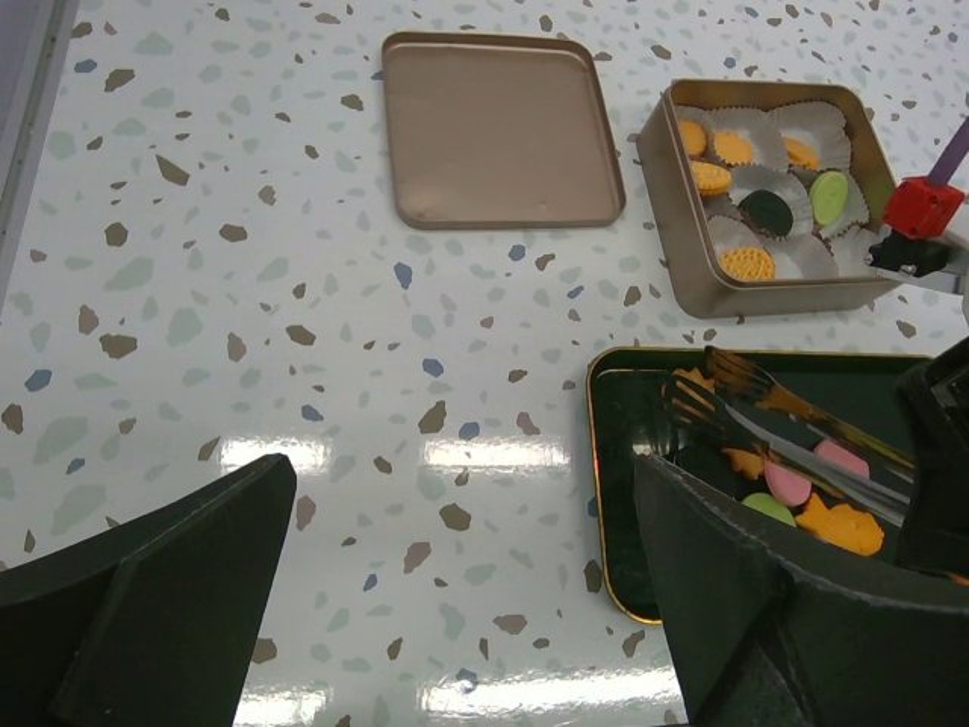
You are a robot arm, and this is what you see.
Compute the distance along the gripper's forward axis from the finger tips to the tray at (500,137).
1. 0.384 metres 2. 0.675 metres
1
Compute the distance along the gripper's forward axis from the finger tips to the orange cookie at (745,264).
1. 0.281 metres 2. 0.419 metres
1
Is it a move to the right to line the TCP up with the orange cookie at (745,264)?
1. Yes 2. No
1
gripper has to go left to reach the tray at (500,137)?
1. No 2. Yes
1
